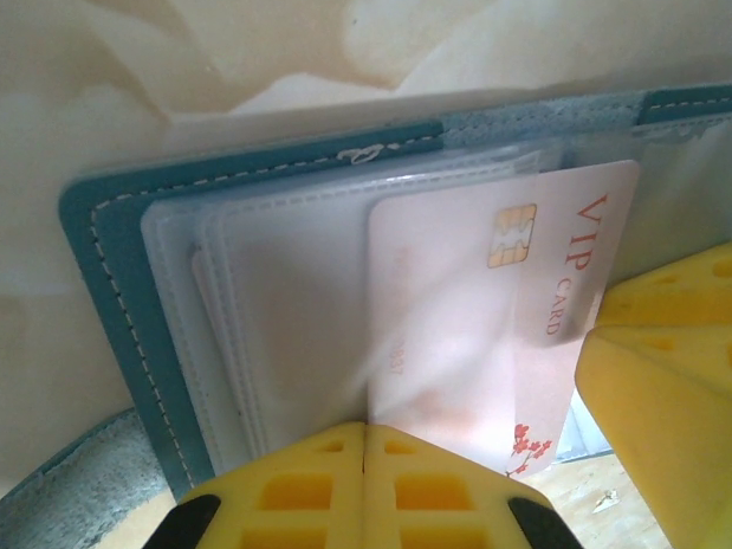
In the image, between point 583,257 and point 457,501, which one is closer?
point 457,501

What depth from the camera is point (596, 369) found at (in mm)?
93

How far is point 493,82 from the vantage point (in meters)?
0.080

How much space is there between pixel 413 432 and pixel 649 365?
45mm

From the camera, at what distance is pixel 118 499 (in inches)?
3.28

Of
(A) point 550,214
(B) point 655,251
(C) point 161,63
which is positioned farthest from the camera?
(B) point 655,251

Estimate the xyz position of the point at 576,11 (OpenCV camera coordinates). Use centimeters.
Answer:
(3.6, -4.5, 8.0)

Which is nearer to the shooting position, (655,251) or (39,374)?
(39,374)

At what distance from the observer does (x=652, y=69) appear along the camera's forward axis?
9.2 centimetres

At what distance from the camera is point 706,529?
0.234 ft

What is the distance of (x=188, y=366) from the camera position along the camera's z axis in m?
0.073

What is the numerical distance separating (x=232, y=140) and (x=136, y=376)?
4.0 centimetres

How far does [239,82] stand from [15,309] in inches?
1.80

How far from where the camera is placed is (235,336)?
0.071 metres

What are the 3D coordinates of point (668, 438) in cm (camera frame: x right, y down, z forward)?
(5.0, 2.7, 7.6)

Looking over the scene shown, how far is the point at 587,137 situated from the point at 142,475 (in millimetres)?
101

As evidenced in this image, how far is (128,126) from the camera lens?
61mm
